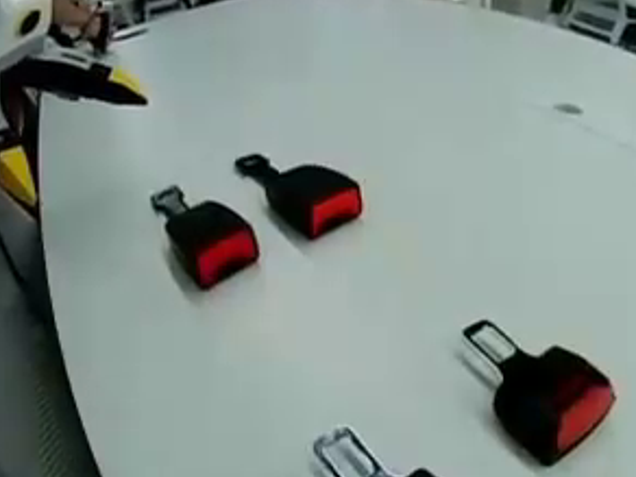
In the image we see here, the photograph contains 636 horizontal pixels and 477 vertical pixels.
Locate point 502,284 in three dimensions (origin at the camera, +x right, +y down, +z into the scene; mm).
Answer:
(125, 29, 297)

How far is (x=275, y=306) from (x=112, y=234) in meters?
0.199

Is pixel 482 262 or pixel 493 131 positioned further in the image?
pixel 493 131

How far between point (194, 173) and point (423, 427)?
1.172ft

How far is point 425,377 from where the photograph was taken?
0.242 m

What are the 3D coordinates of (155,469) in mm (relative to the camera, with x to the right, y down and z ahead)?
(-92, 114, 213)

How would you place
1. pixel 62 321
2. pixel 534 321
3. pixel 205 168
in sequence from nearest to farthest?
pixel 534 321
pixel 62 321
pixel 205 168

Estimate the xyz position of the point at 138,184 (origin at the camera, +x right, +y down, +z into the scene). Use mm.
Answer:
(-195, -64, 473)

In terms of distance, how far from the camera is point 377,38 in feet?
2.915

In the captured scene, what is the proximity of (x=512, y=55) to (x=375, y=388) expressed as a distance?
0.790m

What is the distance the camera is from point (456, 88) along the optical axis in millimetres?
637

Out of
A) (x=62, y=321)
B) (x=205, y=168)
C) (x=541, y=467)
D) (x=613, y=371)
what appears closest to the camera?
(x=541, y=467)

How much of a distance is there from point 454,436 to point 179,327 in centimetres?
18.6

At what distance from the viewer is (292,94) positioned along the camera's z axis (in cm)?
64.0

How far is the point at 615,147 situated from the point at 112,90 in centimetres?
56.9

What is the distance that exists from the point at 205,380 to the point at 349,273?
0.402ft

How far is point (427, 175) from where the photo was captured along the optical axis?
0.428 meters

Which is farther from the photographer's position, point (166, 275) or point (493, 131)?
point (493, 131)

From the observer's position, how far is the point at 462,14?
3.657 ft

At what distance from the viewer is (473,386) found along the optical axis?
23.3cm

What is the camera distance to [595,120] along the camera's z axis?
1.839 feet

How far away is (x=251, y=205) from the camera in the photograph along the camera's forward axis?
0.405 metres
